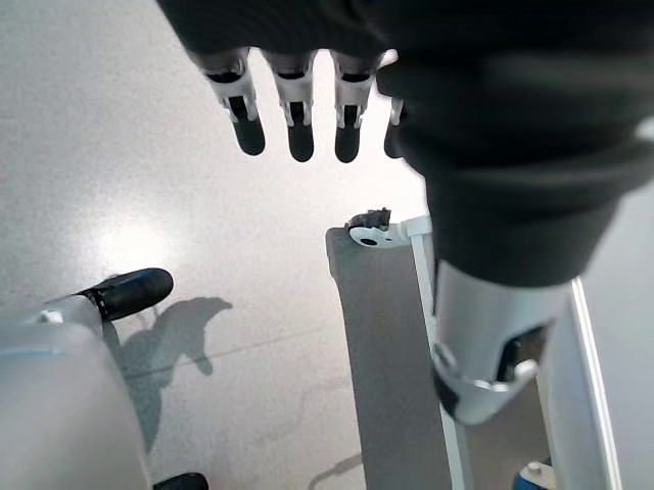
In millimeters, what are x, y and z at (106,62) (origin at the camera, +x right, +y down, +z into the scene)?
(-434, -387, 612)

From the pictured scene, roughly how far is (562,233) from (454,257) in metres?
0.019

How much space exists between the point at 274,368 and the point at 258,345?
0.056m

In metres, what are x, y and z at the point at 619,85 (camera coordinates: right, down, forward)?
(0.041, -0.025, 0.044)

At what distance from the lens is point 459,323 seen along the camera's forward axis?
75mm

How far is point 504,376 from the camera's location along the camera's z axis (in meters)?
0.077

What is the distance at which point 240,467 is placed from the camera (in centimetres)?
58.3

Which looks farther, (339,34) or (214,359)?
(214,359)

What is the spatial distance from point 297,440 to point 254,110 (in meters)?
0.634

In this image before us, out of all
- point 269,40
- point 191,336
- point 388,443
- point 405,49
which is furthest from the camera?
point 388,443

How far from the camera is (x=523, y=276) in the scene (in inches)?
2.43

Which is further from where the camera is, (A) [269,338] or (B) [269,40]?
(A) [269,338]

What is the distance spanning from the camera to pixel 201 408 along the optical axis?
57.8 cm

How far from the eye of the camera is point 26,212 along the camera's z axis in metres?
0.542

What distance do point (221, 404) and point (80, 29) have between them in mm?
768

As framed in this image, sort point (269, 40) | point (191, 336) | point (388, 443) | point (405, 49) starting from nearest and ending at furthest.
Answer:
point (405, 49) → point (269, 40) → point (191, 336) → point (388, 443)

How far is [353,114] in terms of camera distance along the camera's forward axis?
0.569 ft

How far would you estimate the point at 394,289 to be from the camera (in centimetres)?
75.6

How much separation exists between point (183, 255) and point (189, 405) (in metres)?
0.276

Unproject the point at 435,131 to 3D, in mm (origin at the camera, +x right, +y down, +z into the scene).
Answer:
(19, -24, 57)

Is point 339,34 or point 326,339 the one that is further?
point 326,339

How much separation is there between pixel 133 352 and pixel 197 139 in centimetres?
42.7

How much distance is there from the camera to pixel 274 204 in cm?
68.5
